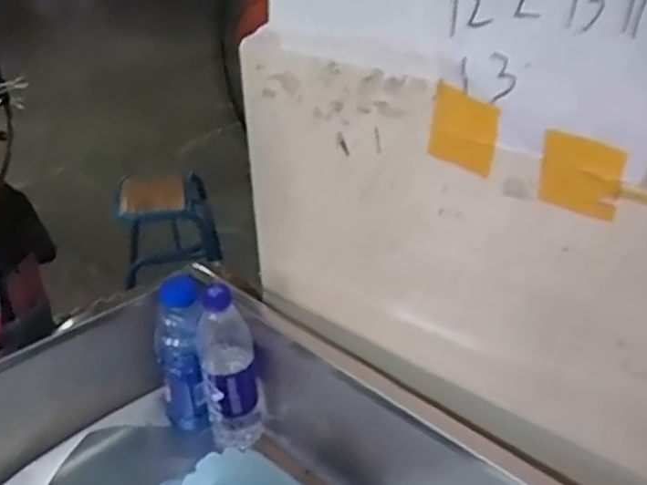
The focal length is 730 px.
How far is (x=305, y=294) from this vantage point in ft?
2.683

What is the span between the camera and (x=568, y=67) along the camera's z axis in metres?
0.548

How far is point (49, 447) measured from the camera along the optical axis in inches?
33.94

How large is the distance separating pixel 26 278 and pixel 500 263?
1.871 ft

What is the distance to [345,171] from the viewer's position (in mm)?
699

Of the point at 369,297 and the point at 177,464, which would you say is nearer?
the point at 369,297

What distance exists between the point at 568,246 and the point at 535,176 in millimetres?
62

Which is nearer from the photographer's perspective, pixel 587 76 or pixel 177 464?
pixel 587 76

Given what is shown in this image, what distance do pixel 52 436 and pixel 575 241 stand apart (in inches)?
25.36

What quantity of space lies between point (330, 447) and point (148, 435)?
22.4 cm

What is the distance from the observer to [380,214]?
2.247 feet

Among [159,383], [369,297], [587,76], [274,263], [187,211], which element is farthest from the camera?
[187,211]

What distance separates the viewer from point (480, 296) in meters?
0.647

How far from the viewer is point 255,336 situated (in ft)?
2.805

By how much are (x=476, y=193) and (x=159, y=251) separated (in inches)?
67.47

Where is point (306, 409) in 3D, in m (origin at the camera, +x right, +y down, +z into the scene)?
(-0.021, 0.205, 0.891)

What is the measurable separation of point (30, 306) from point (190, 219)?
1.254 m

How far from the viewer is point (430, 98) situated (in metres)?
0.590

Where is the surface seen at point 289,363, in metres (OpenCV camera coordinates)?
(-0.040, 0.143, 0.860)

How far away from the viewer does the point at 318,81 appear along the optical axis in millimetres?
686

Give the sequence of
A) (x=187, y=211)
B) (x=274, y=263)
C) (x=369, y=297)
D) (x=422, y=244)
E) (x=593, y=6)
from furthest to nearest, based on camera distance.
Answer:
(x=187, y=211) > (x=274, y=263) > (x=369, y=297) > (x=422, y=244) > (x=593, y=6)

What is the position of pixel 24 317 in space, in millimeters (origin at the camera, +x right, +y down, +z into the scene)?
(-355, 89, 861)

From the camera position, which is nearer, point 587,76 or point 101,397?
point 587,76
